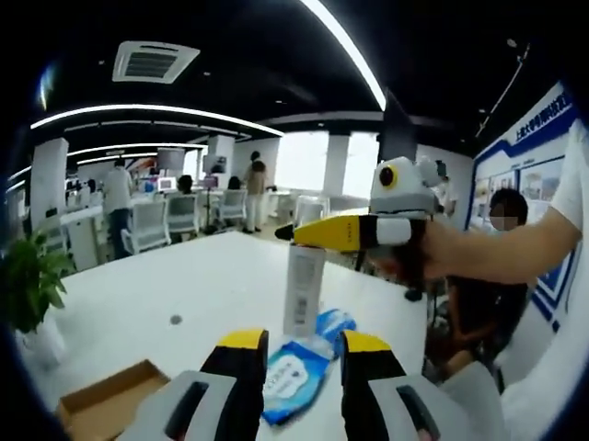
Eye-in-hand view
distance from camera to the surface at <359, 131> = 4.50 metres
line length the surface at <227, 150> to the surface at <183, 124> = 1.98 metres
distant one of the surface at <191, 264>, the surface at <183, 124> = The surface at <183, 124>
